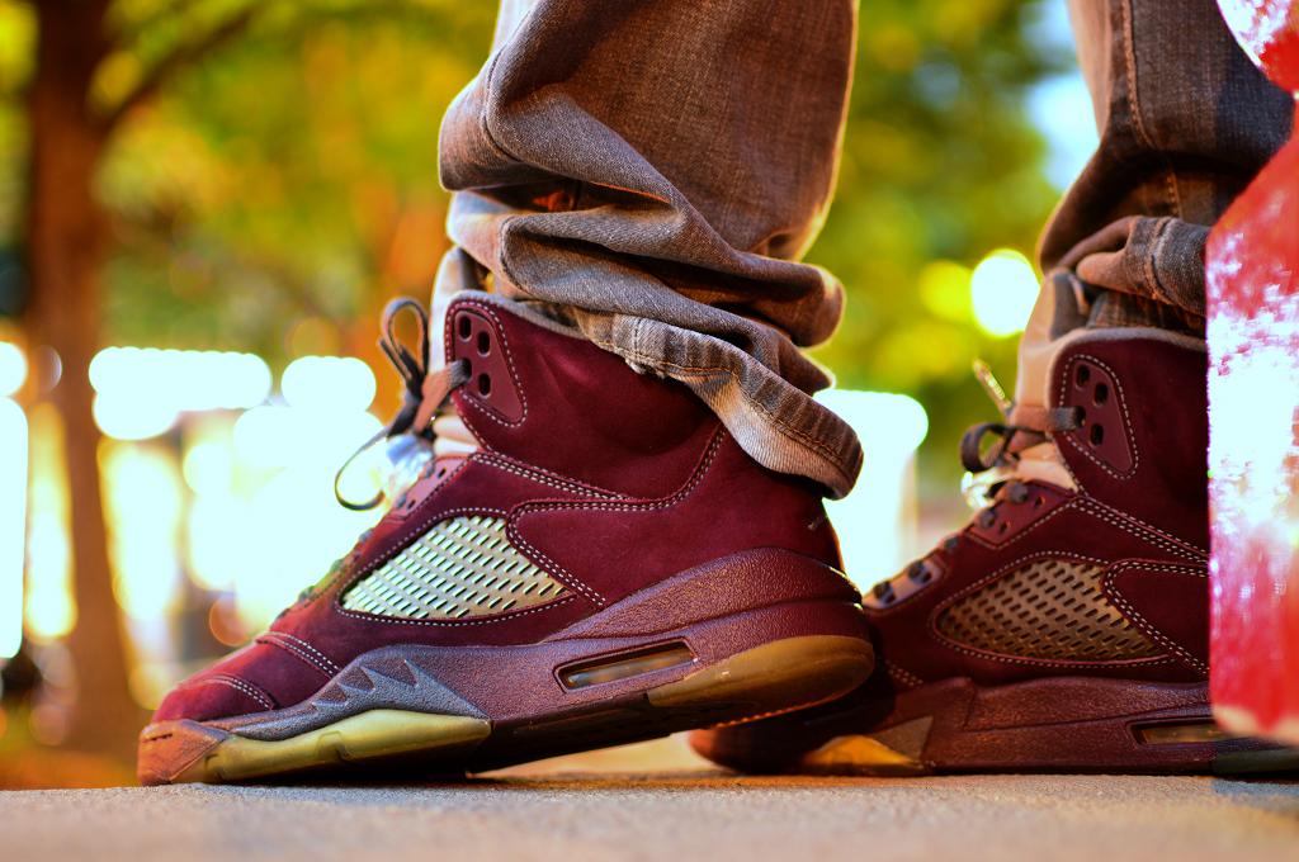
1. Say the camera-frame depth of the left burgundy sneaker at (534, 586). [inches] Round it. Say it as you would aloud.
Thirty-one inches.
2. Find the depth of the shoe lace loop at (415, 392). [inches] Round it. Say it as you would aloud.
Thirty-four inches.
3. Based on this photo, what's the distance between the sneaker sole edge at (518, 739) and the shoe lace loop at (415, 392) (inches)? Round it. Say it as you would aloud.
Seven inches.
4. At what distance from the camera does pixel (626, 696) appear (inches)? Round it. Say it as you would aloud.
Twenty-nine inches.
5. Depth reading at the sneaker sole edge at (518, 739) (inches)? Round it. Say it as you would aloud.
Thirty inches.
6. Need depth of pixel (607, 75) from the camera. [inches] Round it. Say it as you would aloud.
Thirty-two inches.
